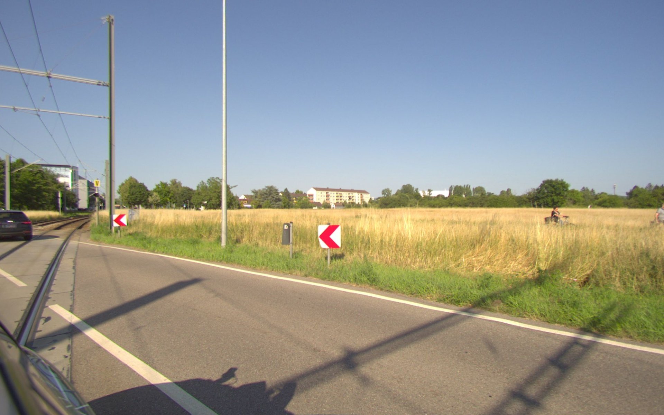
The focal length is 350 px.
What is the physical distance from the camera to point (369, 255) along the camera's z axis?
26.2 ft

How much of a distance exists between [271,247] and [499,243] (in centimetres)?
580

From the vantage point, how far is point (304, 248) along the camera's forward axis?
9.31 metres

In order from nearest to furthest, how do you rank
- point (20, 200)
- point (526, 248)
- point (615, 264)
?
1. point (615, 264)
2. point (526, 248)
3. point (20, 200)

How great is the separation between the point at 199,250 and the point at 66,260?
3.65 meters

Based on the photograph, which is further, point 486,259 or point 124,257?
point 124,257

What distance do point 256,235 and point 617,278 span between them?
898cm

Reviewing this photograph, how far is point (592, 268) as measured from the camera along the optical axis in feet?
19.5

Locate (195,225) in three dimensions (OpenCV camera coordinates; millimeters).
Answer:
(-5126, 736, 13439)

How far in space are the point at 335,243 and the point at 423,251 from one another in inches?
75.0

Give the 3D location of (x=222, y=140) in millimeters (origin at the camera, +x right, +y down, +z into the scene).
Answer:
(-3110, -1898, 10255)

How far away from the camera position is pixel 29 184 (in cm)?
6491

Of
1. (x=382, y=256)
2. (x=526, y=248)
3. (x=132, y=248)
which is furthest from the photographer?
(x=132, y=248)

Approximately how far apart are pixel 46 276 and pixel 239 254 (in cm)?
411

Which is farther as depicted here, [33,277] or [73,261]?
[73,261]

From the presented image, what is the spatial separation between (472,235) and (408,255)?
79.5 inches

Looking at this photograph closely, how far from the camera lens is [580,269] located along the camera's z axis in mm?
5787

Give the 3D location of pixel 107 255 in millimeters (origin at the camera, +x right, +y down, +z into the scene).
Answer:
(-6627, 1444, 10407)

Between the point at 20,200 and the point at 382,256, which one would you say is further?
the point at 20,200

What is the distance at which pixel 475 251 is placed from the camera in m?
7.37

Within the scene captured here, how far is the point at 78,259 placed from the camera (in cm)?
987

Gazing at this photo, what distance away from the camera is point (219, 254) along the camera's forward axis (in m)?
8.98

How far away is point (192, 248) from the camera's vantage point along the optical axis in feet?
34.7
